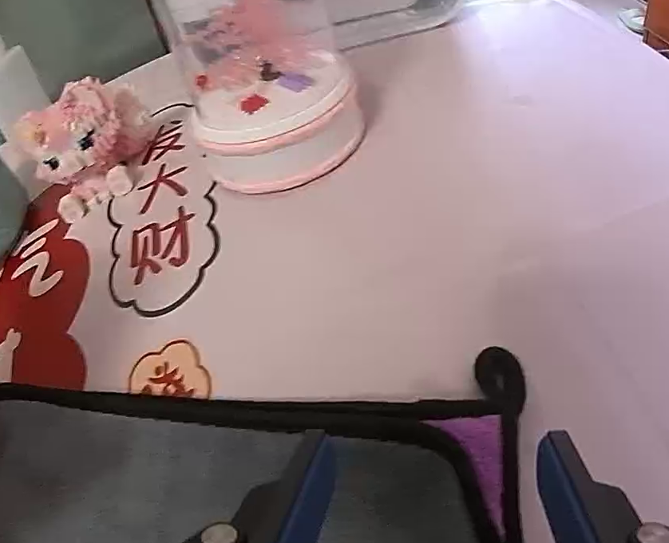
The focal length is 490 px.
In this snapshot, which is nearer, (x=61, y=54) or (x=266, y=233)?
(x=266, y=233)

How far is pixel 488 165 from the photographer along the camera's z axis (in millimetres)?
265

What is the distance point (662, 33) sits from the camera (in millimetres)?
1488

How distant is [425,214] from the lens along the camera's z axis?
0.25 m

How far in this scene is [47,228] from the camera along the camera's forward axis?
33.4 cm

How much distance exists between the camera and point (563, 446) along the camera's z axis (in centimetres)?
8.8

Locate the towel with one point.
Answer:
(154, 484)

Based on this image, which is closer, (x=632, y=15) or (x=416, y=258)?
(x=416, y=258)

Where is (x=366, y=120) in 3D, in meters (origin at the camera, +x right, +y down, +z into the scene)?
(0.018, -0.100, 0.314)

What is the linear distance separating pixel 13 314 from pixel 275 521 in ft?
0.98

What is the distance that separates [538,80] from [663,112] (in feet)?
0.31

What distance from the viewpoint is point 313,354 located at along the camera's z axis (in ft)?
0.70

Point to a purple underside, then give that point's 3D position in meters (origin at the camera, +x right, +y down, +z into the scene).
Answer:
[481,444], at (0.050, 0.060, 0.155)

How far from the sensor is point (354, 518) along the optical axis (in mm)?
156

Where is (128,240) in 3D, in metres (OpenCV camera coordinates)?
(-0.133, -0.022, 0.295)

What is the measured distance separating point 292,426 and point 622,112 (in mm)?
283

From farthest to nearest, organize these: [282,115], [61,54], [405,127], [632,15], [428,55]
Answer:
[632,15] → [61,54] → [428,55] → [405,127] → [282,115]

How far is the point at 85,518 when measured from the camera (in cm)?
18.0

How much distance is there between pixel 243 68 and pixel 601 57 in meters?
0.27
